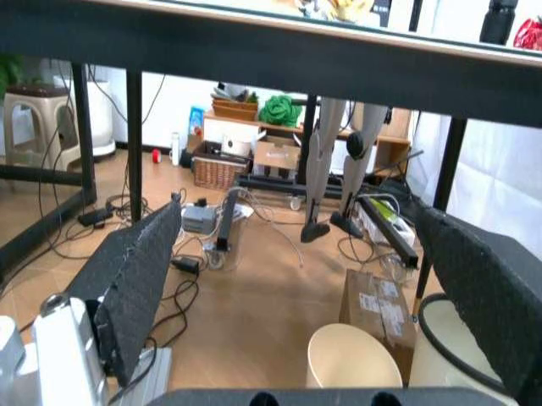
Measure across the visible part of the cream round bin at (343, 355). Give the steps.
Physical size: about 21.4 cm
Edges: (307, 356), (389, 355)
Size in pixels = sqrt((389 - 307)^2 + (356 - 355)^2) = 82 px
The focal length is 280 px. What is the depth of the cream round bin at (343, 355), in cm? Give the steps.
Depth = focal length * physical size / size in pixels = 280 * 21.4 / 82 = 73.1 cm
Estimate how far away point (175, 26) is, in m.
0.237
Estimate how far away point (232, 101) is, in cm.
234.0
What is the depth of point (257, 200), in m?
2.117
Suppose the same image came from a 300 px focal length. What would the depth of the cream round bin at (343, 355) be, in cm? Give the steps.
Depth = focal length * physical size / size in pixels = 300 * 21.4 / 82 = 78.3 cm
